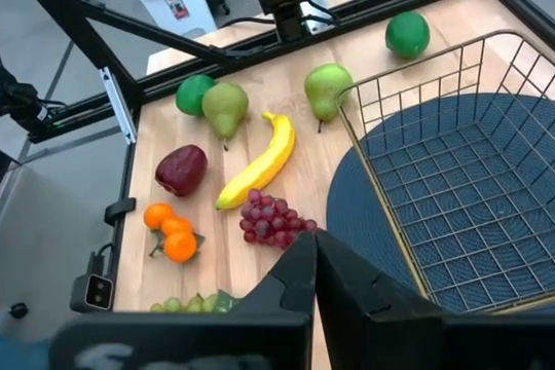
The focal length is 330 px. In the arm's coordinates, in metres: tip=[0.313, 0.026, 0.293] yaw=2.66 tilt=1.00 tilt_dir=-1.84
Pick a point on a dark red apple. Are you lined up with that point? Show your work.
Dark red apple: pixel (183, 164)
Where the gripper would land if lowered vertically: (378, 360)
Gap right in the image ≈ -0.246 m
Gap up in the image ≈ 0.270 m
Image right, in the arm's axes = (cos(yaw), sin(yaw)) = (cos(2.66), sin(2.66)) = (-0.886, 0.463)
Image up, in the arm's axes = (-sin(yaw), cos(yaw)) = (-0.463, -0.886)
Move = gap right * image right + gap up * image up = -0.246 * (-0.886, 0.463) + 0.270 * (-0.463, -0.886) = (0.093, -0.353) m
New position = tip + move = (0.313, 0.026) + (0.093, -0.353) = (0.406, -0.327) m
Length of the move = sqrt(0.093^2 + (-0.353)^2) = 0.365 m
Lined up (within 0.02 m)? 0.365 >= 0.02, so no
